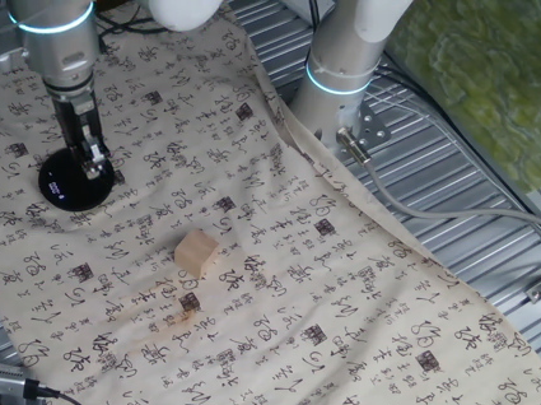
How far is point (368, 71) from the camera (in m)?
1.045
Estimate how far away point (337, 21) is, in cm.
96.4
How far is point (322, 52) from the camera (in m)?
1.028
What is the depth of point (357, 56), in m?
0.997
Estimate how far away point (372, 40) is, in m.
0.967
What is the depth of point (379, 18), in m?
0.917
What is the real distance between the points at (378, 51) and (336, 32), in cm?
8.8
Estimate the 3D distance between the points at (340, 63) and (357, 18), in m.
0.105
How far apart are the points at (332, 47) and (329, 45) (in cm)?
0.9
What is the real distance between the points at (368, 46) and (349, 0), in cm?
10.1
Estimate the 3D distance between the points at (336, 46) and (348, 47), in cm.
2.0
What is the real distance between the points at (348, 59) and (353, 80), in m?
0.056
